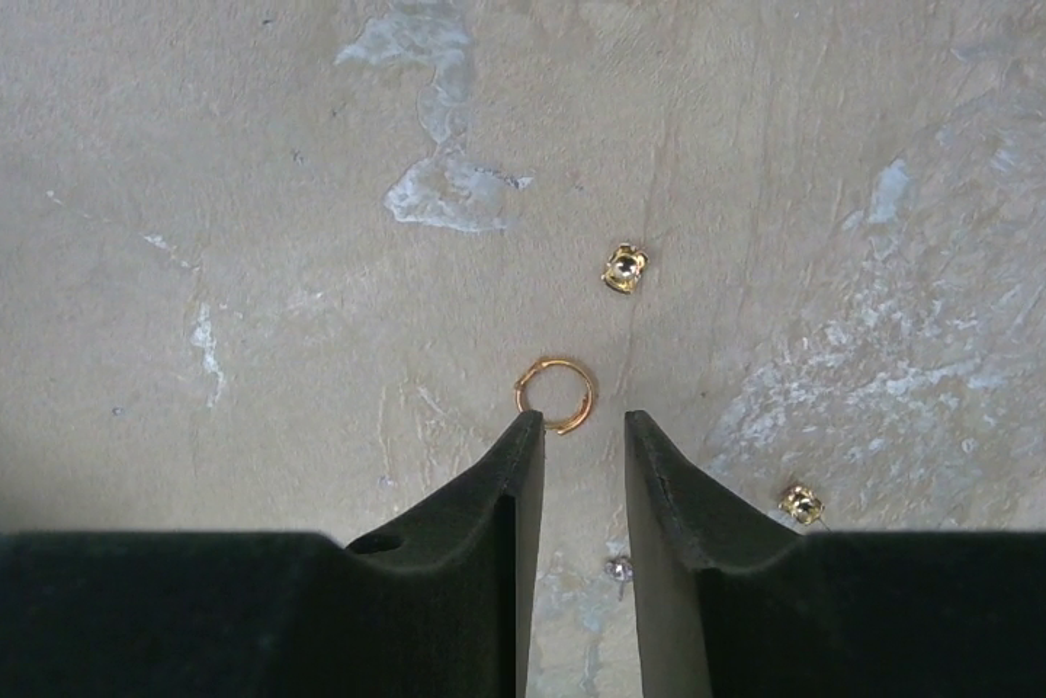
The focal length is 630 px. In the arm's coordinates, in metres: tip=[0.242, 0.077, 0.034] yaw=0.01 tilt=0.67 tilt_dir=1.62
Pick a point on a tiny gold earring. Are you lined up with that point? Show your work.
Tiny gold earring: pixel (626, 262)
Where the gripper would land if lowered vertically: (587, 391)
Error right in the picture: about 0.010 m
Error up in the picture: about 0.037 m
Picture right, in the arm's axes = (cos(yaw), sin(yaw)) = (cos(0.01), sin(0.01)) = (1.000, 0.010)
Picture up, in the arm's axes = (-sin(yaw), cos(yaw)) = (-0.010, 1.000)
Move = error right * picture right + error up * picture up = 0.010 * (1.000, 0.010) + 0.037 * (-0.010, 1.000) = (0.010, 0.037) m
New position = tip + move = (0.242, 0.077) + (0.010, 0.037) = (0.252, 0.114) m
Distance to move = sqrt(0.010^2 + 0.037^2) = 0.038 m
Lined up (within 0.02 m)? 0.038 >= 0.02, so no
